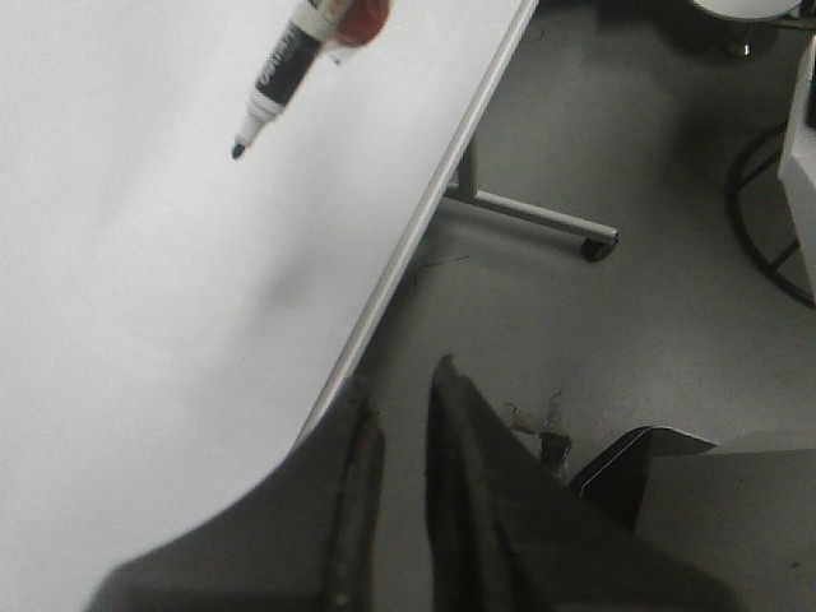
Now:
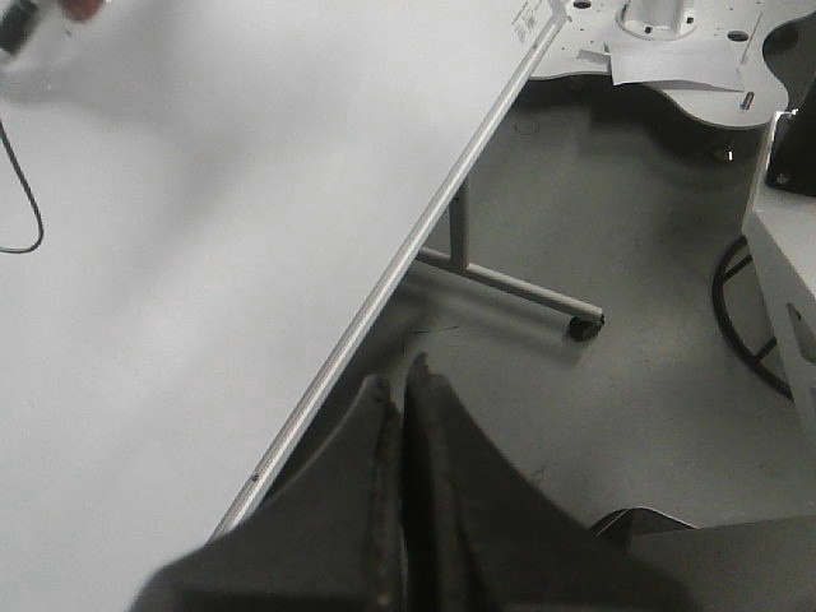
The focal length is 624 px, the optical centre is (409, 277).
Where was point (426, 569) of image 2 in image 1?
on the gripper
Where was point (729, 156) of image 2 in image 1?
[746, 50]
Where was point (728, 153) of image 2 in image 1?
[744, 47]
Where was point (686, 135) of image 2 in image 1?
[700, 31]
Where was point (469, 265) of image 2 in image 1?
[478, 193]
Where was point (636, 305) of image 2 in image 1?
[650, 220]
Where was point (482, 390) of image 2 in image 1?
[497, 318]
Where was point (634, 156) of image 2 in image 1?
[645, 58]
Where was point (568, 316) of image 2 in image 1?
[580, 238]
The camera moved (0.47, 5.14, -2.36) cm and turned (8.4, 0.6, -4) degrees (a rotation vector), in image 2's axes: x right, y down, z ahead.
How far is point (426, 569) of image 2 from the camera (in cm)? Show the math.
In image 1: it moves with the camera, so can't triangulate
Depth by eye ≈ 8.8 cm
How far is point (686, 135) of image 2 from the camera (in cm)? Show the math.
In image 1: (700, 31)
Lens distortion: small
Corrected for the turn = (700, 31) rotated by (-8.4, -0.6, 4) degrees = (692, 152)
Parallax in y = 152 − 135 = 17 px
Pixels from centre = 152 − 277 = -125 px
Depth = (focal length × move down − pixels from centre × move ahead) / parallax = (624 × 5.14 − (-125) × (-2.36)) / 17 = (3207.36 − 295) / 17 = 2912.36 / 17 = 171.3 cm
